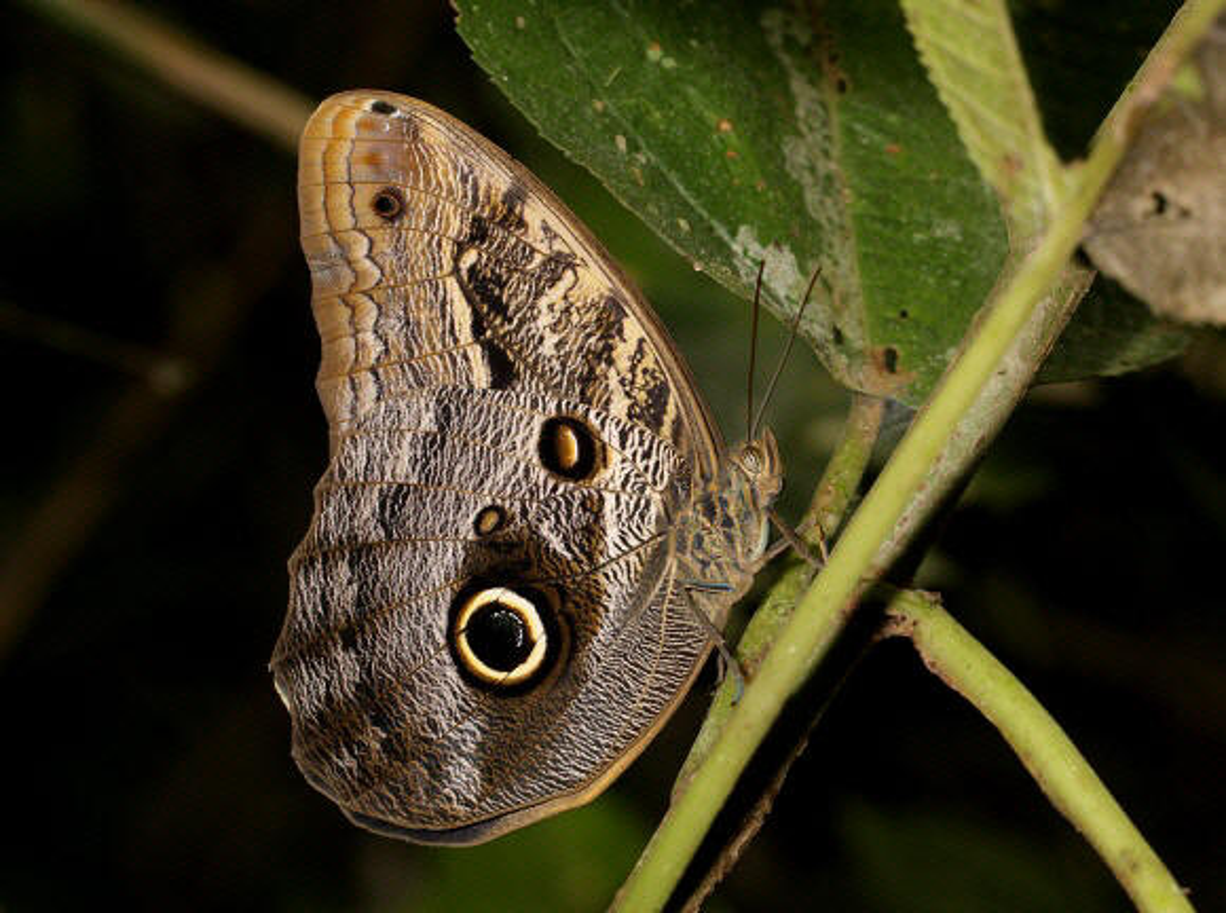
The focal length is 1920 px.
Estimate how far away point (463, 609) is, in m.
0.253
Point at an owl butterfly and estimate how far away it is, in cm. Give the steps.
Position in the image: (495, 491)
Endpoints: (438, 110), (527, 821)
Apparent span = √((527 - 438)² + (821 - 110)²) = 717 px
Real span ≈ 9.3 cm
Distance = focal length × real span / apparent span = 1920 × 9.3 / 717 = 24.9 cm
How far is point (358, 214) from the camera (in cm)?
24.2
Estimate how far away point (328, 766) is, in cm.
24.4
